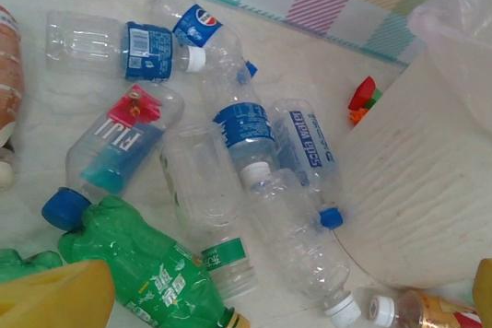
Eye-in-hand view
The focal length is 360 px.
jaw tip to the brown bottle at <428, 327> distance (millimeters) = 342
left or right from the jaws to the green bottle at <19, 263> = left
fingertip approach distance the green bottle at <19, 263> (millimeters) = 116
